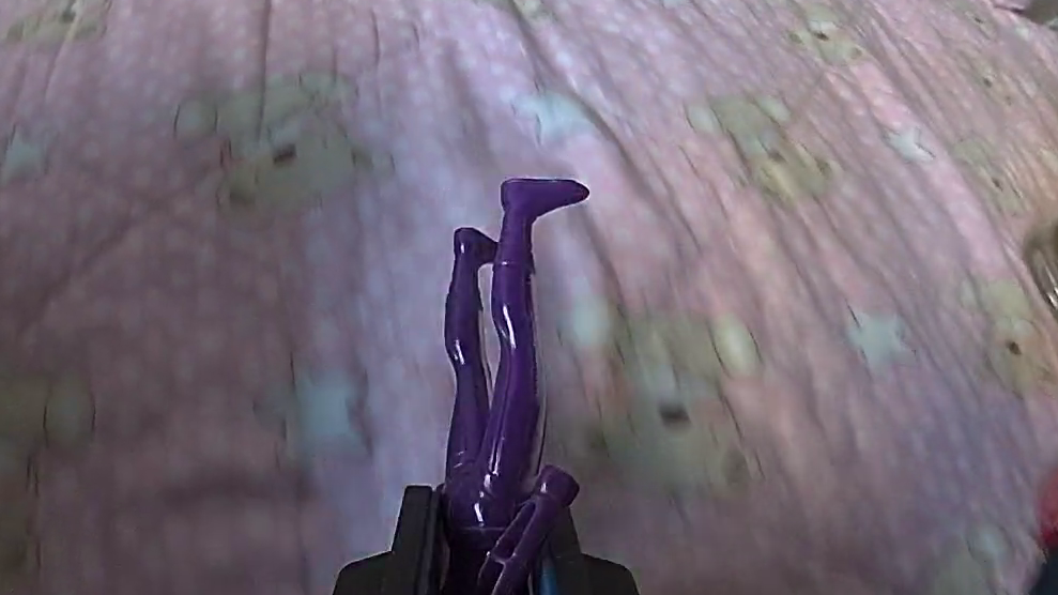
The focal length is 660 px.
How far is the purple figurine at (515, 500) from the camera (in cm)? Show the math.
Physical span ≈ 2.2 cm
Edges: (442, 496), (569, 503)
Apparent span = √((569 - 442)² + (503 - 496)²) = 127 px
Distance from the camera = focal length · physical span / apparent span = 660 · 2.2 / 127 = 11.4 cm
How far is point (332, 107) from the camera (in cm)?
19.4
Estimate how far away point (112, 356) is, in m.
0.14
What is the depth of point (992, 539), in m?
0.16
